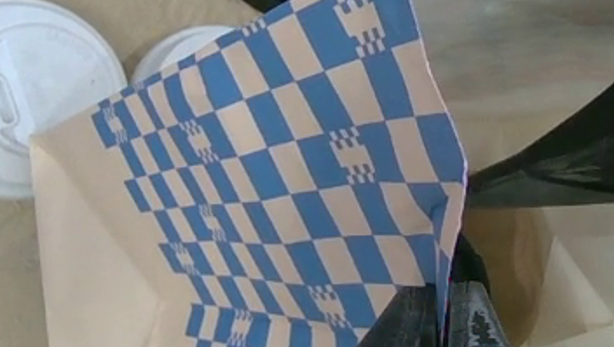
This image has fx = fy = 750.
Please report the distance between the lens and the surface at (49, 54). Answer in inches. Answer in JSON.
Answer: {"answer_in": 14.4}
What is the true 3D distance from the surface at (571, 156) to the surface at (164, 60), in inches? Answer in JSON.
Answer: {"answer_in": 9.7}
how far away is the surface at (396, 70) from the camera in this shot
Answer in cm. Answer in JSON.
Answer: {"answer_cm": 12.9}
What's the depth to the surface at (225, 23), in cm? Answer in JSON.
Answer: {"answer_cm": 43.2}
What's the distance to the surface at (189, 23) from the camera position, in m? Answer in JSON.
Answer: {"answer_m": 0.423}
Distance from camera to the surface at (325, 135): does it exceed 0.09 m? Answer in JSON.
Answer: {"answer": true}
